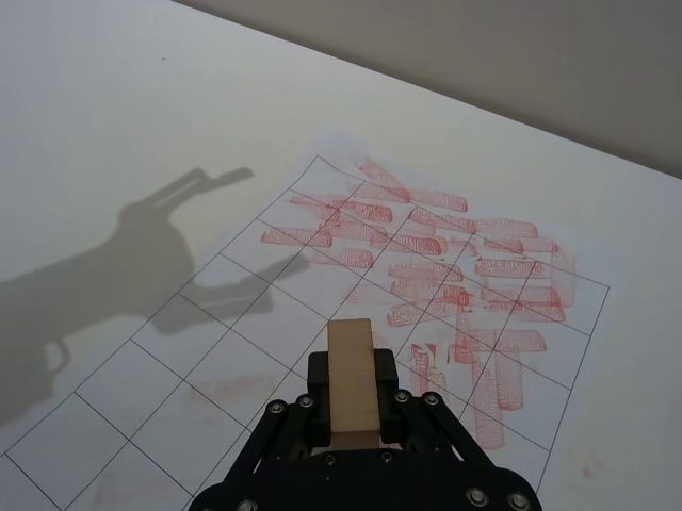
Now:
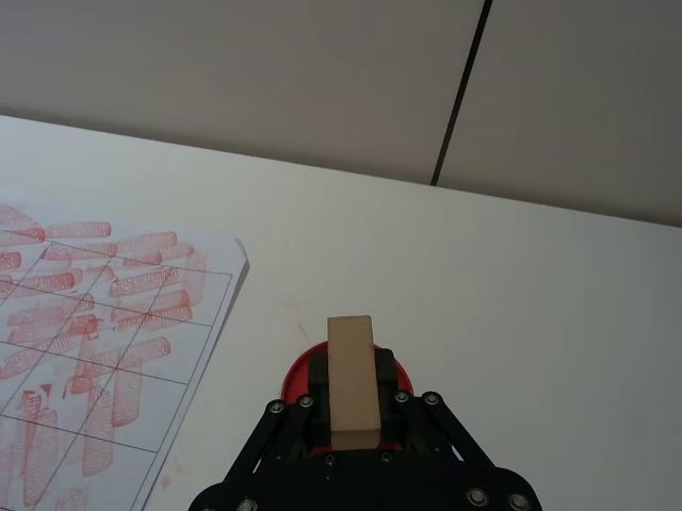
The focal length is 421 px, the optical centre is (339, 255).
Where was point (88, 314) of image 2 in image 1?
[459, 286]
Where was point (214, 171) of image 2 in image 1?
[564, 169]
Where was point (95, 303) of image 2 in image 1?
[463, 277]
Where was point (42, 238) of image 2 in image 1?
[407, 199]
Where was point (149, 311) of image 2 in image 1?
[518, 300]
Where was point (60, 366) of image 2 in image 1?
[440, 330]
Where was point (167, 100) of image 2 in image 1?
[525, 86]
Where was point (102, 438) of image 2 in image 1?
[491, 416]
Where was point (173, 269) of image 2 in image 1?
[537, 263]
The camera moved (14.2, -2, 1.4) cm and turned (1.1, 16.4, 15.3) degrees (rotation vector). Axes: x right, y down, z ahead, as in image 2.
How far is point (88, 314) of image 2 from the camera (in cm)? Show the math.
Same point in image 1: (459, 286)
Lens distortion: small
Without the rotation = (459, 286) rotated by (-1.1, -16.4, -15.3) degrees = (342, 277)
Disparity in x = 342 − 88 = 254 px
Pixels from centre = 342 − 339 = 3 px
Depth = (focal length × move right − pixels from centre × move ahead) ÷ disparity = (421 × 14.2 − 3 × 1.4) ÷ 254 = (5978.2 − 4.2) ÷ 254 = 5974 ÷ 254 = 23.5 cm
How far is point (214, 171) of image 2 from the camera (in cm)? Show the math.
Same point in image 1: (564, 169)
Lens distortion: small
Without the rotation = (564, 169) rotated by (-1.1, -16.4, -15.3) degrees = (401, 149)
Disparity in x = 401 − 214 = 187 px
Pixels from centre = 401 − 339 = 62 px
Depth = (focal length × move right − pixels from centre × move ahead) ÷ disparity = (421 × 14.2 − 62 × 1.4) ÷ 187 = (5978.2 − 86.8) ÷ 187 = 5891.4 ÷ 187 = 31.5 cm
